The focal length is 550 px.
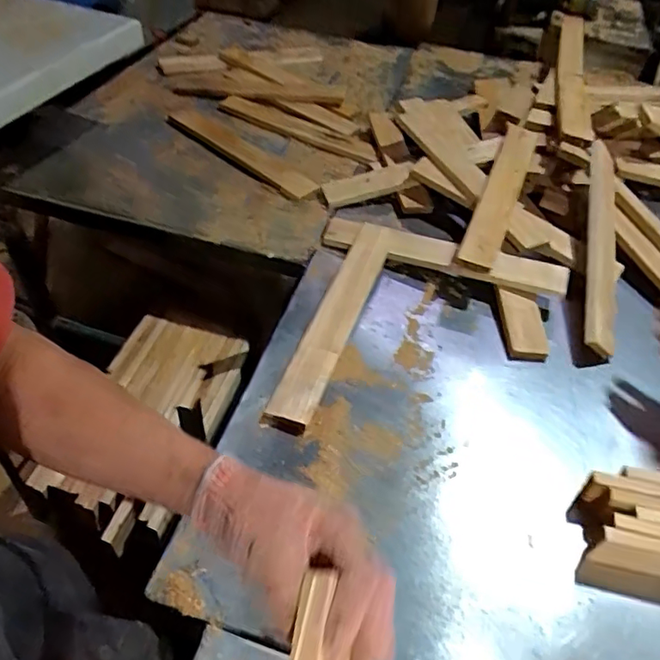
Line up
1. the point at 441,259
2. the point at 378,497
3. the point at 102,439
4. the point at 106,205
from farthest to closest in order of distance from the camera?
the point at 106,205 > the point at 441,259 > the point at 378,497 > the point at 102,439

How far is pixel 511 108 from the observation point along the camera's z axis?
147.3 centimetres

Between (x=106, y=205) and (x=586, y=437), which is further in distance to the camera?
(x=106, y=205)

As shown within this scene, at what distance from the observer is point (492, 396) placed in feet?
3.000

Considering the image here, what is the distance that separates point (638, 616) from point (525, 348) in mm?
425

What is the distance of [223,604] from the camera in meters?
0.655

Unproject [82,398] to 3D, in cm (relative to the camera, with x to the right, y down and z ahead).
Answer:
(-18.8, 5.2, 41.8)

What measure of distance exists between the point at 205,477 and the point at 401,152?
45.67 inches

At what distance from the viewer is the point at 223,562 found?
68.8cm

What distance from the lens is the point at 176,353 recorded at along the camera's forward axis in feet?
3.877

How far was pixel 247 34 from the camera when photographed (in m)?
2.085

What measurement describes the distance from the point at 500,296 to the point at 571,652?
22.76 inches

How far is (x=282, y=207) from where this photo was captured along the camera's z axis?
4.031 ft

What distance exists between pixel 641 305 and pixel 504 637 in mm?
777

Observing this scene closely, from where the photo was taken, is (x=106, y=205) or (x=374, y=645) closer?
(x=374, y=645)

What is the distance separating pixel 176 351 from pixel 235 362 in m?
0.143

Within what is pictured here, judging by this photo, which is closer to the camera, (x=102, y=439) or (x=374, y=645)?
(x=374, y=645)

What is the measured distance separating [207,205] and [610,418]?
909 millimetres

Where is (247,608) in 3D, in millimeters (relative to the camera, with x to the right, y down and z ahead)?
(-97, 330, 652)

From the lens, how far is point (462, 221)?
1174mm

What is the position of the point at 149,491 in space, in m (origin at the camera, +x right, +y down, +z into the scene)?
(-0.138, 0.123, 0.421)

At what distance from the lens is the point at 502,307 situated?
1.017 metres

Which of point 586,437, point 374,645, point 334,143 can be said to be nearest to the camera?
point 374,645
